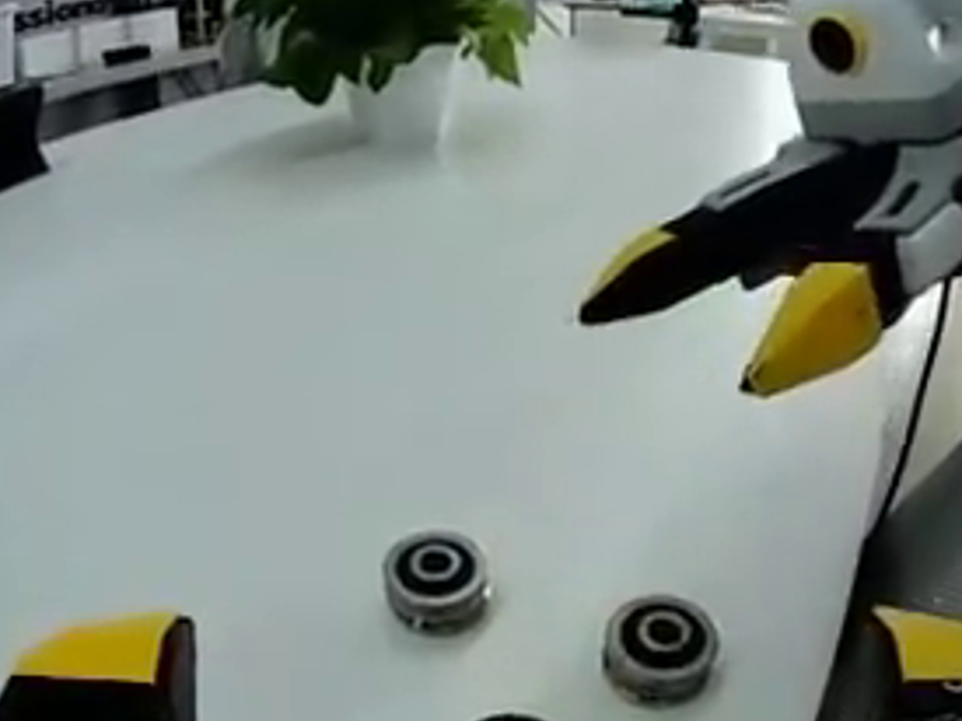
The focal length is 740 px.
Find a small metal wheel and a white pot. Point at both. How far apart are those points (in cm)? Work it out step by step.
Small metal wheel: at (435, 572), depth ≈ 26.8 cm
White pot: at (404, 117), depth ≈ 88.8 cm
Difference across the image ≈ 35.2 cm
Depth difference = 88.8 − 26.8 = 62.0 cm
Straight-line distance = √(difference across the image² + depth difference²) = √(35.2² + 62.0²) = 71.3 cm
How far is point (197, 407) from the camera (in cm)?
38.9
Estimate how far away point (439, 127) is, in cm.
91.6
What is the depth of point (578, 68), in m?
1.46
